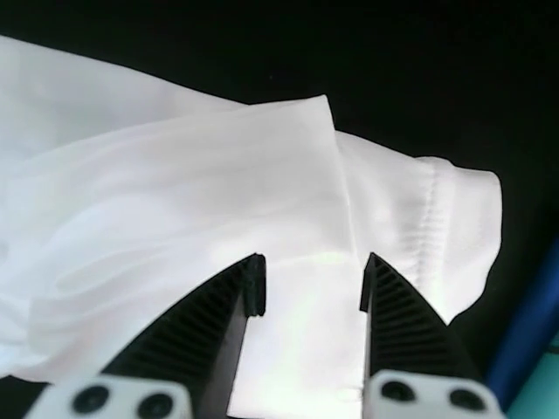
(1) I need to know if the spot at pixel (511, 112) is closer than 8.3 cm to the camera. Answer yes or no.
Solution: No
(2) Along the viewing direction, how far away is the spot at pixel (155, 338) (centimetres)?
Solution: The spot at pixel (155, 338) sits about 9.2 cm away.
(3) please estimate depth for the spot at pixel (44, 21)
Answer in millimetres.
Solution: 156 mm or so.
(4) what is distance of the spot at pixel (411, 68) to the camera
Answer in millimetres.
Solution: Approximately 162 mm.
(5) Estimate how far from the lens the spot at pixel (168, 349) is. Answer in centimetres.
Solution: Estimated at 9.0 cm.
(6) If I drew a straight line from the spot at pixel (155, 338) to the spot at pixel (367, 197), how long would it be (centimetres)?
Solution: Approximately 10.3 cm.
